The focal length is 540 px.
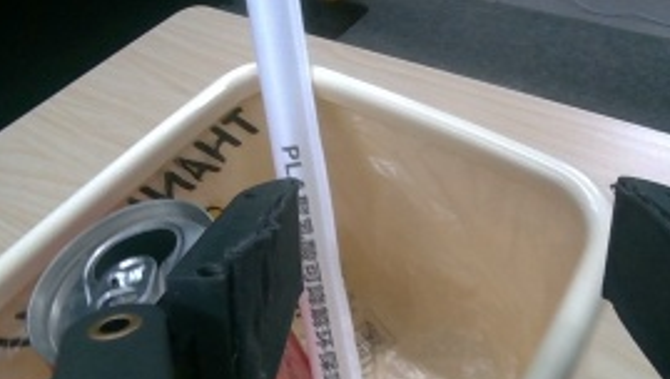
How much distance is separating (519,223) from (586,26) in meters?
1.406

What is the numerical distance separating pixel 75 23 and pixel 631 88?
117.0cm

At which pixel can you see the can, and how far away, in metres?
[120,260], 0.162 metres

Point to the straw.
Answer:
(295, 163)

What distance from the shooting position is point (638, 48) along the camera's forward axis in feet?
4.147

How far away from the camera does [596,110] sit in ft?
3.836

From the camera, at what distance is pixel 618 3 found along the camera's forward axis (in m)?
1.393

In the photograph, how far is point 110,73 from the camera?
0.525m

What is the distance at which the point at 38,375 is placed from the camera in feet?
0.624

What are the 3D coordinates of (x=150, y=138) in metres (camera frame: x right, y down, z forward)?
(-0.064, -0.018, 0.201)

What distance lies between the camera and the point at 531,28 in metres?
1.402

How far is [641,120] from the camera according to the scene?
3.678 ft

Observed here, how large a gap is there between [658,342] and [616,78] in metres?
1.333

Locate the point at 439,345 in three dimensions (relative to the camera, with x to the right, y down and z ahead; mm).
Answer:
(53, 78, 268)

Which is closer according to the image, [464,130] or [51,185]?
[464,130]

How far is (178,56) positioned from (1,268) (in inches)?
14.75

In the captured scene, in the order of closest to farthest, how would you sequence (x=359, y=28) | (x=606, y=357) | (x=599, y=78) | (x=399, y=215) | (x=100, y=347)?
(x=100, y=347) → (x=399, y=215) → (x=606, y=357) → (x=599, y=78) → (x=359, y=28)

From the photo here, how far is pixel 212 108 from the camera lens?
211 millimetres

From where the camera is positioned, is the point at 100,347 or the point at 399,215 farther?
the point at 399,215
